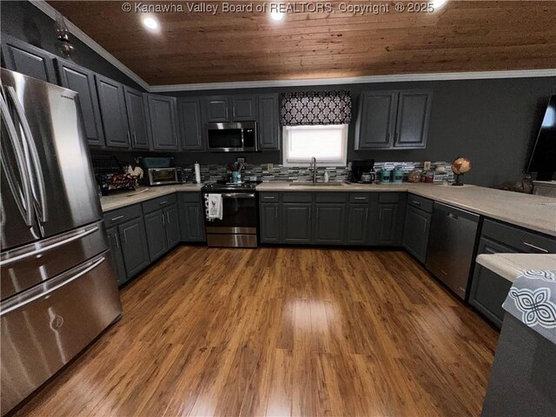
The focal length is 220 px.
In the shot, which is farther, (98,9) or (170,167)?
(170,167)

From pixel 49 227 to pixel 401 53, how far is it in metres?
3.87

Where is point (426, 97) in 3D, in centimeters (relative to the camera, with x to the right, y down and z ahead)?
(202, -150, 294)

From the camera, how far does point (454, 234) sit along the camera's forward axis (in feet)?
6.64

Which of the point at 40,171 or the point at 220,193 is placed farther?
the point at 220,193

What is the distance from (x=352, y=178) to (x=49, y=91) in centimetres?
335

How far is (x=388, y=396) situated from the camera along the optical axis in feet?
4.00

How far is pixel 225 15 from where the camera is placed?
7.32 ft

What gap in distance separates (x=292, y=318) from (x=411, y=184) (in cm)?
261

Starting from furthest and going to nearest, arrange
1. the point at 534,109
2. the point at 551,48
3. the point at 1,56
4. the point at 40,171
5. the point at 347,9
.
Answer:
the point at 534,109 → the point at 551,48 → the point at 347,9 → the point at 1,56 → the point at 40,171

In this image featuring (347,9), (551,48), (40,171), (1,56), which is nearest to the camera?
(40,171)

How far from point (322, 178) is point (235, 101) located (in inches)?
70.5

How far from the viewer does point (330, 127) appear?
348 centimetres

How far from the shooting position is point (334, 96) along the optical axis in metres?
3.26

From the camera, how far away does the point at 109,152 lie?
283 centimetres

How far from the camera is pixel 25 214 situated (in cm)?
116

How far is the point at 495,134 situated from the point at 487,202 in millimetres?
2181

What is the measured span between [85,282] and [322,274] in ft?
6.92

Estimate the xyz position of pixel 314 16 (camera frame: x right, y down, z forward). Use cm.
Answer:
(38, -197, 223)

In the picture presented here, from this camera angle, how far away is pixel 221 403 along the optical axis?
3.93 feet

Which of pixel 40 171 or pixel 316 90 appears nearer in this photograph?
pixel 40 171

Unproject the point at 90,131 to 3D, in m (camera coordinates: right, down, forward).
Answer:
(-1.90, -0.78, 2.20)

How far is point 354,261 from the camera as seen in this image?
2822mm
